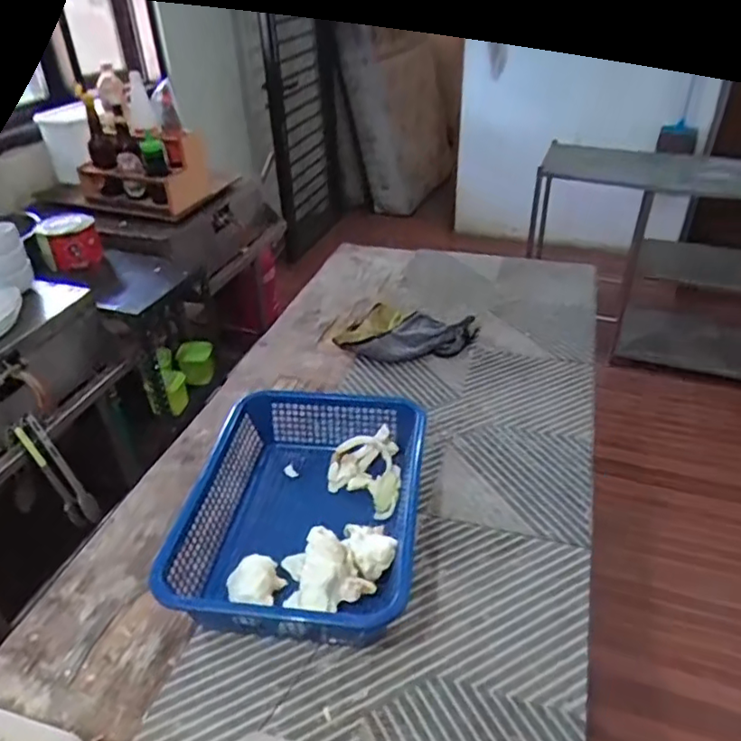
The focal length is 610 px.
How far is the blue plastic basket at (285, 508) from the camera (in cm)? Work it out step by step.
Endpoints: (151, 566), (412, 566)
Real size ~ 30.8 cm
Apparent size = 412 - 151 = 261 px
Depth = focal length * real size / apparent size = 610 * 30.8 / 261 = 72.0 cm
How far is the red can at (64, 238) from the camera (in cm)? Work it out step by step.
Endpoints: (37, 242), (101, 242)
Real size ~ 16.6 cm
Apparent size = 101 - 37 = 64 px
Depth = focal length * real size / apparent size = 610 * 16.6 / 64 = 158.2 cm
